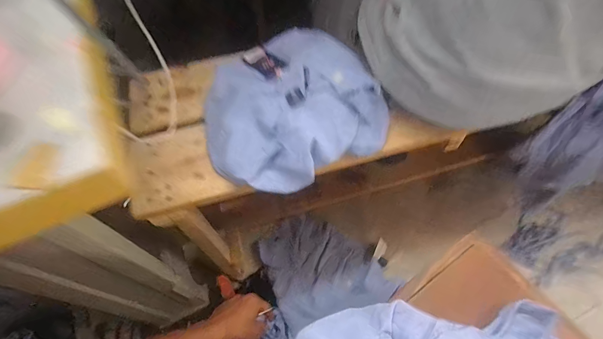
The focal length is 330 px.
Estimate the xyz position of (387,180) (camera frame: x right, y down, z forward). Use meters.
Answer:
(0.231, 0.028, 0.878)

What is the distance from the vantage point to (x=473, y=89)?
16.92 inches

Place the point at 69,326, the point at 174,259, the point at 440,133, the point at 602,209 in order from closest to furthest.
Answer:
the point at 440,133, the point at 174,259, the point at 69,326, the point at 602,209

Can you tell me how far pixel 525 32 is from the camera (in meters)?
0.368

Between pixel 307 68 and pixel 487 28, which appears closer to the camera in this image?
pixel 487 28

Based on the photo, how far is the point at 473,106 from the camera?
46.6 centimetres

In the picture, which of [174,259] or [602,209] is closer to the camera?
[174,259]

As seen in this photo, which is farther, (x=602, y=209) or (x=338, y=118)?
(x=602, y=209)

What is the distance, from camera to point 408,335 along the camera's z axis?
1.170 ft

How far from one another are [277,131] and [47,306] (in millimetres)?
704

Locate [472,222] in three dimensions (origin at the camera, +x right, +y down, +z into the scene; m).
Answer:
(0.493, 0.153, 0.944)

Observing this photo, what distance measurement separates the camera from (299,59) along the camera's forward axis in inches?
20.78

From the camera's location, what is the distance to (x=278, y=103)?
0.495m

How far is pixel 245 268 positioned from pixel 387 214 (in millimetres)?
431

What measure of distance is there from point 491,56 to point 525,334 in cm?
33.0

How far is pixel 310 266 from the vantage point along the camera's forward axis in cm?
87.1

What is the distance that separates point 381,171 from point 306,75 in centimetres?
43.1

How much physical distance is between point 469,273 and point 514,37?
0.302 meters

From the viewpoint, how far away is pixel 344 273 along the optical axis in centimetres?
85.9

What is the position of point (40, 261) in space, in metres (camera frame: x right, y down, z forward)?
(-0.415, 0.146, 0.519)

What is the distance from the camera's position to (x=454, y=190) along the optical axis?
937 mm

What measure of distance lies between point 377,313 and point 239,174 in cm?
26.7

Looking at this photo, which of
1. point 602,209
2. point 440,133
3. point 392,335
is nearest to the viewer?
point 392,335
